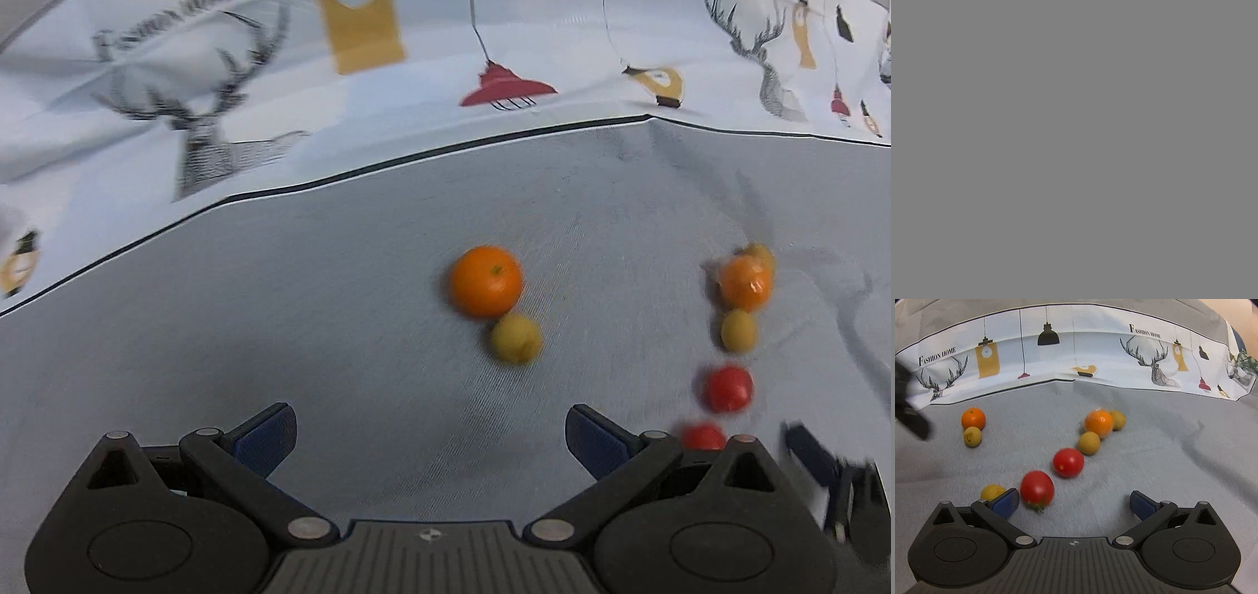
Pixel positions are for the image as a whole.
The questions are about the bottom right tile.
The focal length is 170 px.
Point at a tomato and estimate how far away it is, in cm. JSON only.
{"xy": [1037, 489], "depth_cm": 12.7}
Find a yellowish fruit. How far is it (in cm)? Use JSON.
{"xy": [992, 491], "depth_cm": 12.2}
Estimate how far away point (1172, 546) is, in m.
0.048
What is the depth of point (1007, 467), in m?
0.164
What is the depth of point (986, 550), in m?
0.046
